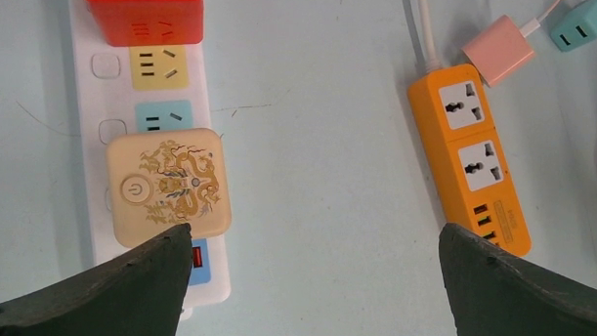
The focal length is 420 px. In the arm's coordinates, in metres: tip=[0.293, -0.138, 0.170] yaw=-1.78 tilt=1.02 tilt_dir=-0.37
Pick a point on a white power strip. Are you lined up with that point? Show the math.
White power strip: pixel (110, 98)
Where the gripper would land if lowered vertically: (258, 235)
Error right in the picture ≈ -0.098 m
Error up in the picture ≈ 0.085 m
Picture right, in the arm's axes = (cos(yaw), sin(yaw)) = (cos(-1.78), sin(-1.78)) = (-0.208, -0.978)
Picture up, in the arm's axes = (-sin(yaw), cos(yaw)) = (0.978, -0.208)
Move = error right × picture right + error up × picture up = -0.098 × (-0.208, -0.978) + 0.085 × (0.978, -0.208) = (0.104, 0.078) m
New position = tip + move = (0.293, -0.138) + (0.104, 0.078) = (0.397, -0.060) m
Distance to move = √(0.104² + 0.078²) = 0.130 m
Lined up (within 0.02 m)? 0.130 ≥ 0.02, so no
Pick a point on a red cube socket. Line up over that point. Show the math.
Red cube socket: pixel (142, 19)
Where the gripper would land if lowered vertically: (258, 235)
Error right in the picture ≈ -0.076 m
Error up in the picture ≈ 0.120 m
Picture right, in the arm's axes = (cos(yaw), sin(yaw)) = (cos(-1.78), sin(-1.78)) = (-0.208, -0.978)
Picture up, in the arm's axes = (-sin(yaw), cos(yaw)) = (0.978, -0.208)
Move = error right × picture right + error up × picture up = -0.076 × (-0.208, -0.978) + 0.120 × (0.978, -0.208) = (0.133, 0.049) m
New position = tip + move = (0.293, -0.138) + (0.133, 0.049) = (0.426, -0.089) m
Distance to move = √(0.133² + 0.049²) = 0.142 m
Lined up before the move (within 0.02 m)? 0.142 ≥ 0.02, so no
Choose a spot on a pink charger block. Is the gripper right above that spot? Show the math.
Pink charger block: pixel (498, 51)
Where the gripper would land if lowered vertically: (258, 235)
Error right in the picture ≈ 0.186 m
Error up in the picture ≈ 0.148 m
Picture right, in the arm's axes = (cos(yaw), sin(yaw)) = (cos(-1.78), sin(-1.78)) = (-0.208, -0.978)
Picture up, in the arm's axes = (-sin(yaw), cos(yaw)) = (0.978, -0.208)
Move = error right × picture right + error up × picture up = 0.186 × (-0.208, -0.978) + 0.148 × (0.978, -0.208) = (0.106, -0.213) m
New position = tip + move = (0.293, -0.138) + (0.106, -0.213) = (0.399, -0.351) m
Distance to move = √(0.106² + (-0.213)²) = 0.238 m
Lined up (within 0.02 m)? 0.238 ≥ 0.02, so no
